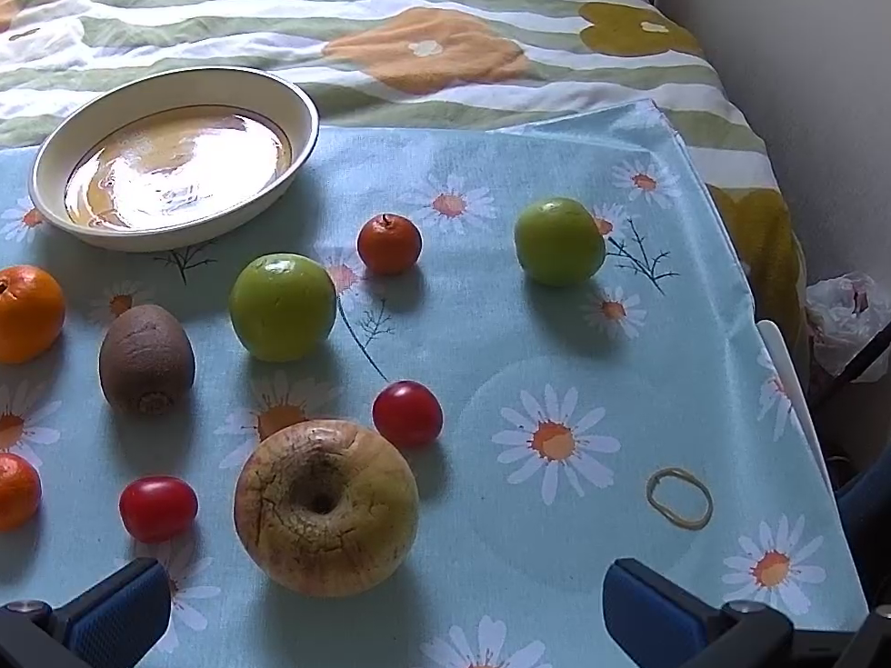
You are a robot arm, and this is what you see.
> which is nearer, the flowered striped quilt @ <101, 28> or the green apple @ <283, 307>
Reply in plain English.
The green apple is nearer.
> Which one is deeper in the image, the big yellowish wrinkled apple @ <325, 507> or the red cherry tomato? Reply in plain English.
The red cherry tomato lies farther out.
> How far apart, point to point, are the brown kiwi @ <146, 360> and the daisy-print blue cloth @ <555, 355>, in inches? Reply in plain English.
8.4 inches or so.
